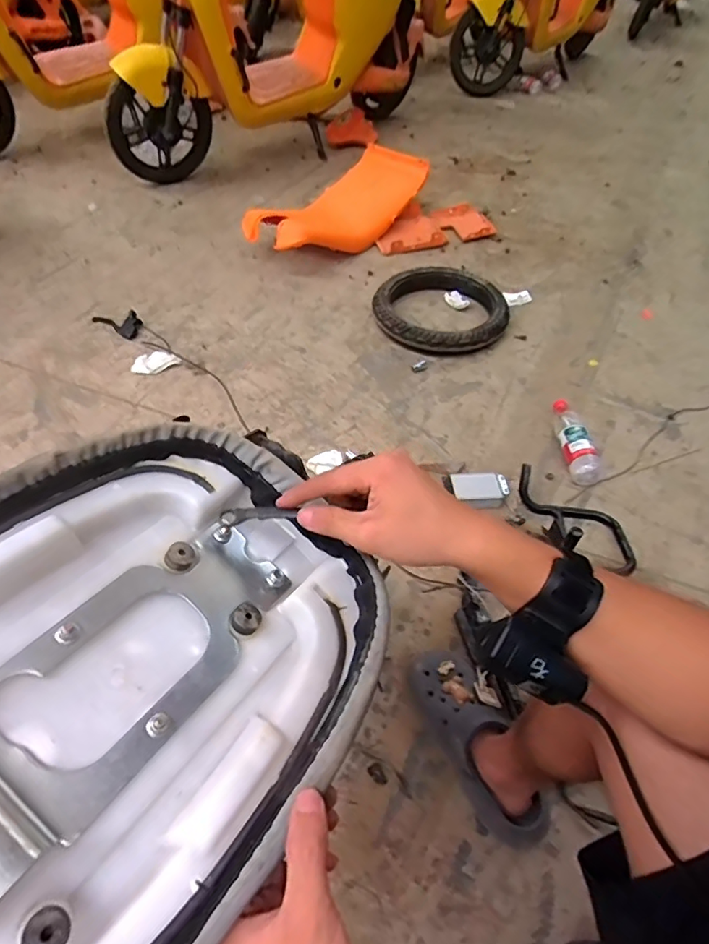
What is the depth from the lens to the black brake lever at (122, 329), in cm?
138.9
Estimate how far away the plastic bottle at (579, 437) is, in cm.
114.2
